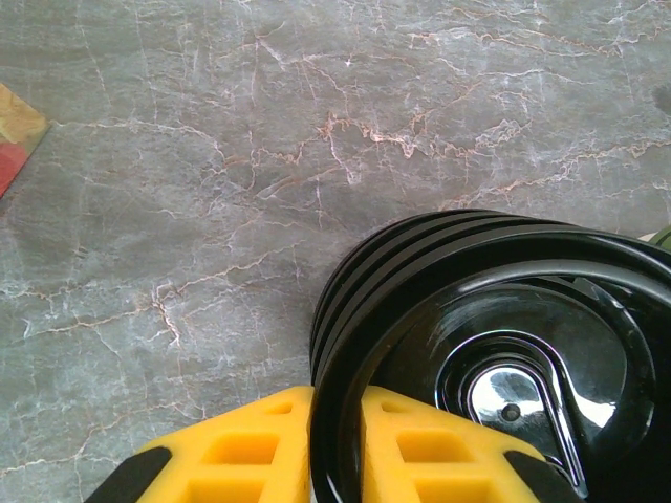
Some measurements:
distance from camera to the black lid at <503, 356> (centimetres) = 10.1
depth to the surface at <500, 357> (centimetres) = 10.1
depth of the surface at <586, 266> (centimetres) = 7.3
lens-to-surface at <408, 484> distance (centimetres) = 5.5
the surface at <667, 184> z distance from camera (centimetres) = 17.6
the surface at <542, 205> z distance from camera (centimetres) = 16.7
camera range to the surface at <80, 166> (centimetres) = 14.5
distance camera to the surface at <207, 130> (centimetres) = 15.2
